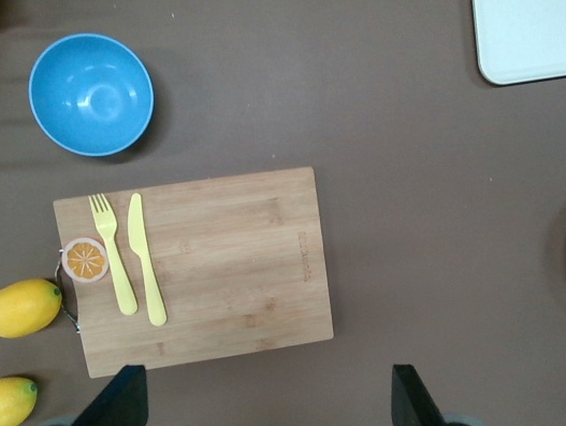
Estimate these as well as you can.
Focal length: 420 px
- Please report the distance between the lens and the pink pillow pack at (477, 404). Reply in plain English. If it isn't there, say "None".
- None
- depth of pixel (559, 312)
Reply in plain English.
- 60.6 cm or so.
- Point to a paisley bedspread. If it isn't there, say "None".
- None
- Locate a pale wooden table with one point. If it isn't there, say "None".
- None
- How far is the cutting board at (229, 266) from where the picture was taken? Reply in plain English. If it isn't there, say "None".
- That's 55.2 cm.
